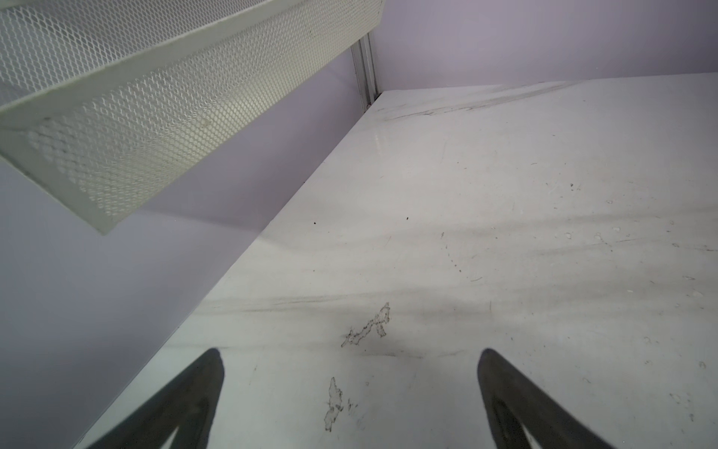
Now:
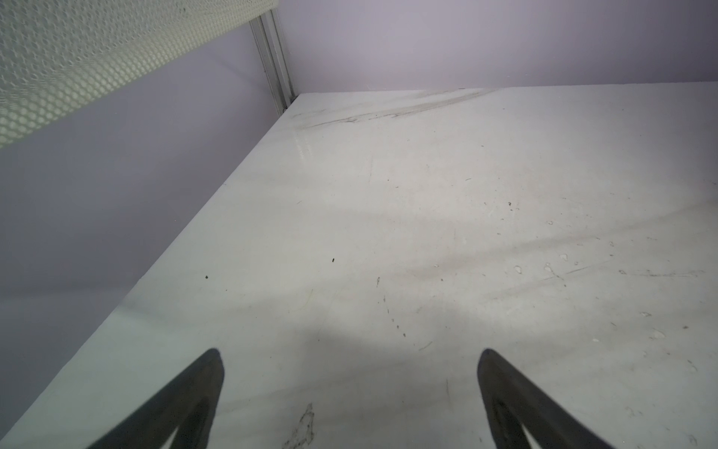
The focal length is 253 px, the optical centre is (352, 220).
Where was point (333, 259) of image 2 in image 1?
[407, 218]
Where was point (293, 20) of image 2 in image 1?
[383, 28]
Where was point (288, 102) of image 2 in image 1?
[373, 99]
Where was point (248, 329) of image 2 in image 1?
[345, 256]
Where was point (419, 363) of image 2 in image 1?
[470, 289]
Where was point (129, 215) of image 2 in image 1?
[264, 178]
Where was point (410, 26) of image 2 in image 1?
[492, 26]
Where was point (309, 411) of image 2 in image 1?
[386, 306]
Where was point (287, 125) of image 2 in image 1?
[372, 117]
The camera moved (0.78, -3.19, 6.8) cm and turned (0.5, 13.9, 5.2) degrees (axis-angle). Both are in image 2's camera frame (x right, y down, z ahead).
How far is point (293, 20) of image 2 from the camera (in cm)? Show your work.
Same point in image 1: (383, 28)
Lens distortion: small, but non-square pixels can throw off triangulation
Depth: about 39.0 cm
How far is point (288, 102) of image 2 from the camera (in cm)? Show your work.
Same point in image 1: (373, 99)
Lens distortion: small, but non-square pixels can throw off triangulation
Depth: about 45.9 cm
